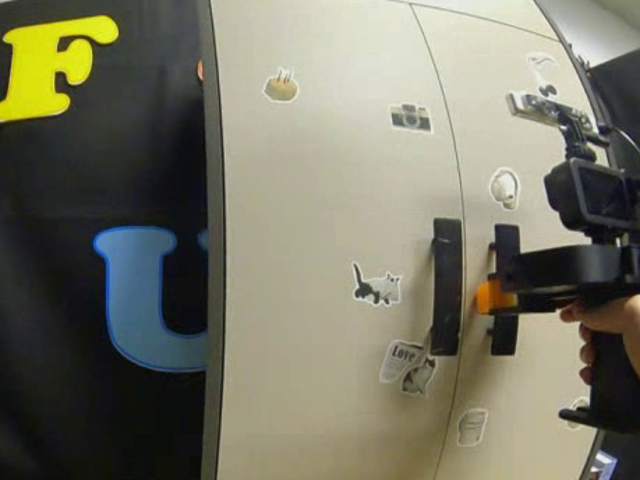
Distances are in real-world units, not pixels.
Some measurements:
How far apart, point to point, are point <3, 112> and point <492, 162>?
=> ~86.7 cm
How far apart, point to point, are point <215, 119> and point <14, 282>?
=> ~57.2 cm
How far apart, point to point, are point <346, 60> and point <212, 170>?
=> ~20.9 cm
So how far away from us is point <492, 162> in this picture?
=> ~46.8 cm
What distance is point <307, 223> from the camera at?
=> ~43.0 cm
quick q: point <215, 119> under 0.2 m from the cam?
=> nope
